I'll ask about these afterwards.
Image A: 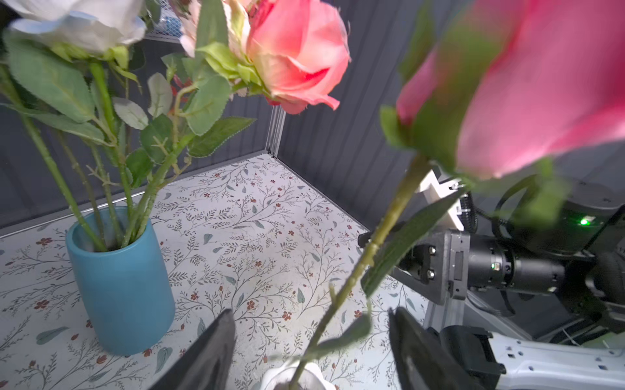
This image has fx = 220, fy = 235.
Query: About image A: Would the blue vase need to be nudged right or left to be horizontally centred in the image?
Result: right
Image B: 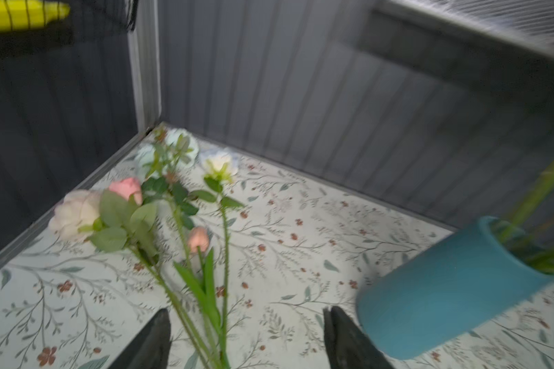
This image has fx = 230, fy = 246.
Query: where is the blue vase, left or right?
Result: right
